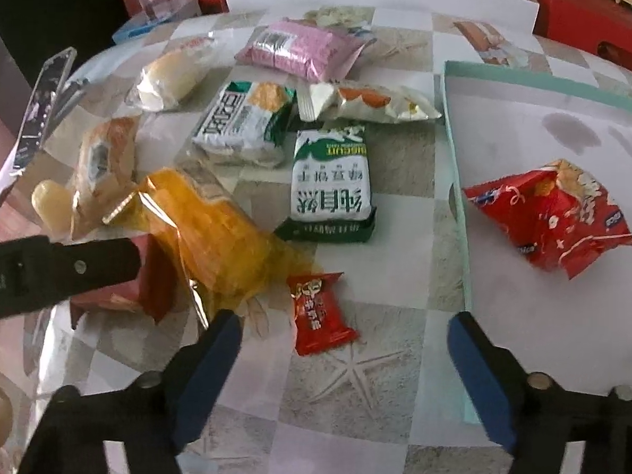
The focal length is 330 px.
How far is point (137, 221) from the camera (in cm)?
19.2
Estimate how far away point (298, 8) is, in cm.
31.3
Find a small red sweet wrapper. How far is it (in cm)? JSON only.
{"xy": [320, 312], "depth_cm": 15.2}
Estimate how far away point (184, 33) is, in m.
0.32
